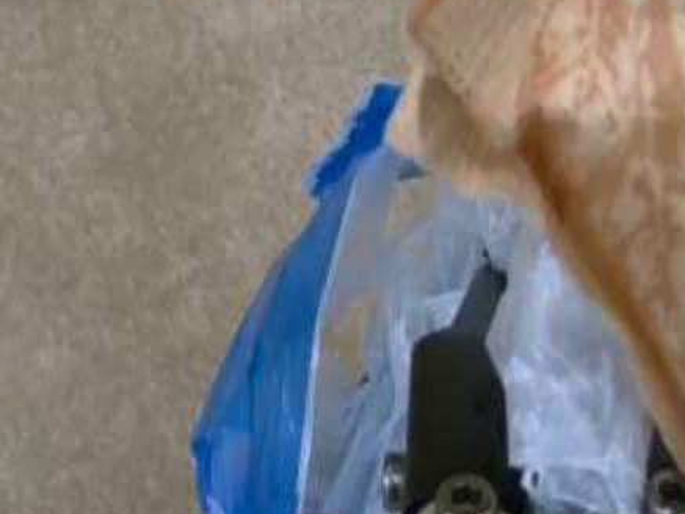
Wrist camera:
In camera coordinates, pixel (x=253, y=265) has a depth of 52 centimetres.
Out of pixel (x=499, y=339) and pixel (x=66, y=441), closest to the camera is pixel (x=499, y=339).
In this photo, of pixel (x=289, y=39) and pixel (x=123, y=295), the more distant one is pixel (x=289, y=39).
